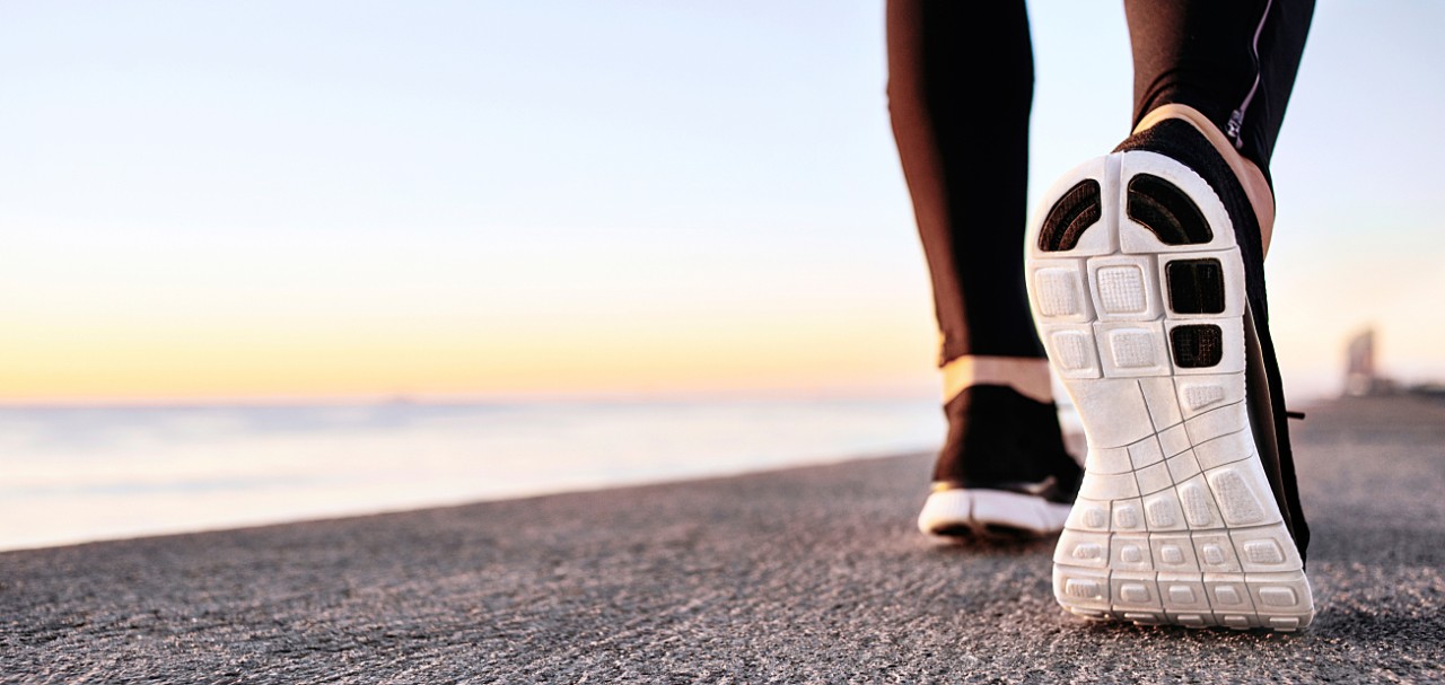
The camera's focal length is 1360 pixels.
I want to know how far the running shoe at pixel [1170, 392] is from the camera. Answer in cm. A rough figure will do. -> 69 centimeters from the camera.
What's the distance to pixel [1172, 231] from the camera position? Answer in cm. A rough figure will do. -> Pixel [1172, 231] sits about 67 centimeters away.
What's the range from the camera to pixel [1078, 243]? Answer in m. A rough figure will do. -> Its depth is about 0.68 meters.
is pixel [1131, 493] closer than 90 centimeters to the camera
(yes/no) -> Yes
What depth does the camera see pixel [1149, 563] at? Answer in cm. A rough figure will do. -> Estimated at 70 centimeters.
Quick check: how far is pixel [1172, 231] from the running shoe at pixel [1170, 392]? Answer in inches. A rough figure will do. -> Best guess: 3 inches.
